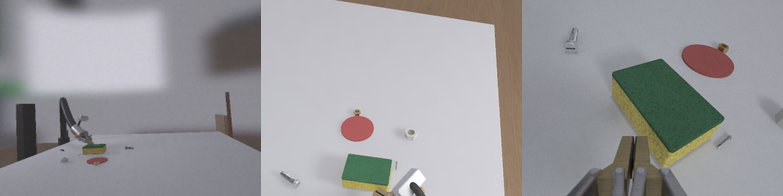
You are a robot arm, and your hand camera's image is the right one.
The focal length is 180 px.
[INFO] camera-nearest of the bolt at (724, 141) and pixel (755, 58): bolt at (724, 141)
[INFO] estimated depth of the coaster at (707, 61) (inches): 12.5
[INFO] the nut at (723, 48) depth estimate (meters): 0.349
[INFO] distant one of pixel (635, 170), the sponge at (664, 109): sponge at (664, 109)
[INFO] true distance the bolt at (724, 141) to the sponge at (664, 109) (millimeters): 86
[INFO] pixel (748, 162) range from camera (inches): 7.8
